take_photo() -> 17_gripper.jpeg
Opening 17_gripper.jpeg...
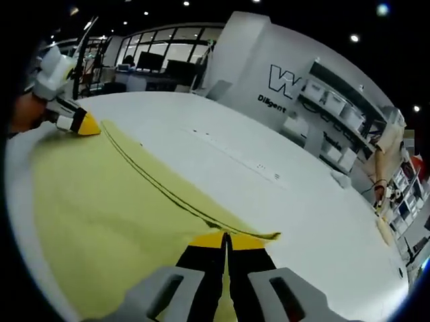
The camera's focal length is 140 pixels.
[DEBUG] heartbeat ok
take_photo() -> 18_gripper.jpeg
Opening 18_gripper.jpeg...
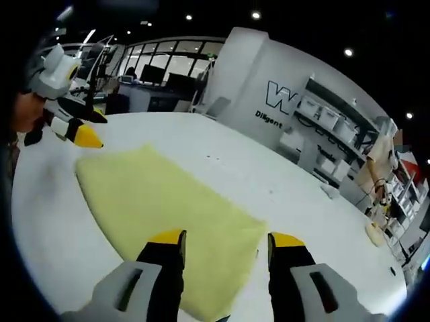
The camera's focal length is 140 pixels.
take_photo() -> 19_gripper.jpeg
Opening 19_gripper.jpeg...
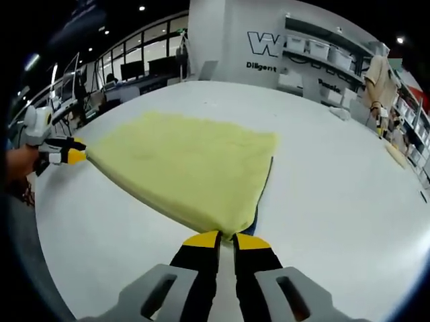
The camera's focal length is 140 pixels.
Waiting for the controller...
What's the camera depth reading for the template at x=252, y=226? Approximately 5.3 inches.
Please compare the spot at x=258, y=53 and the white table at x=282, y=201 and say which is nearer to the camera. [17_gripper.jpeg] The white table at x=282, y=201.
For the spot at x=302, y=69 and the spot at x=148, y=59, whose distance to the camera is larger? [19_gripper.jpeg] The spot at x=148, y=59.
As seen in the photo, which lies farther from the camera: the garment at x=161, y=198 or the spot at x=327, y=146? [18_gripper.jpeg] The spot at x=327, y=146.
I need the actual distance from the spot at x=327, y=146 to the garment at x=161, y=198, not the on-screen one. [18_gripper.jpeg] Approximately 107.7 inches.
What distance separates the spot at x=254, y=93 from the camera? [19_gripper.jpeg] Approximately 24.1 inches.
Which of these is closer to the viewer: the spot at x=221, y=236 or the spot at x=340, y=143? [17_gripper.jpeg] The spot at x=221, y=236.
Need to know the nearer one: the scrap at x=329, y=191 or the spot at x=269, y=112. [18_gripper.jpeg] The scrap at x=329, y=191.
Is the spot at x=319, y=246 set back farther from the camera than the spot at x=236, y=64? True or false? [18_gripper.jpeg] False.
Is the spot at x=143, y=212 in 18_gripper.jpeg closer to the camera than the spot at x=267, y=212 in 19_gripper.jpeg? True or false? False.
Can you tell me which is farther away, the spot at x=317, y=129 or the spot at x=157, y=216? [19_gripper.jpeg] The spot at x=317, y=129.
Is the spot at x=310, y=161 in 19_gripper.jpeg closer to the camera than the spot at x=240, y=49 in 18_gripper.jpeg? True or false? True.
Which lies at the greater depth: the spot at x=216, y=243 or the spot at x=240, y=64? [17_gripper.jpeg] The spot at x=240, y=64.
